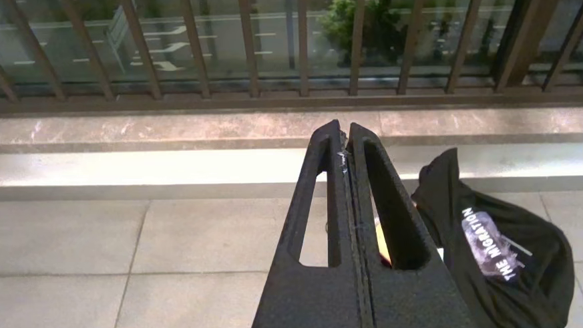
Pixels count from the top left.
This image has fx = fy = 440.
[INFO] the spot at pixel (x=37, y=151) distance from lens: 115.6 centimetres
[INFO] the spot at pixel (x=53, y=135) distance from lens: 114.2 centimetres
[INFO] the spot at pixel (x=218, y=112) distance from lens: 115.9 centimetres
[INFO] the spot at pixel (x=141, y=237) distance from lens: 125.9 centimetres
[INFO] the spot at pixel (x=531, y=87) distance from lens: 111.4 centimetres
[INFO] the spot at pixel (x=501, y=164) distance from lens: 122.2 centimetres
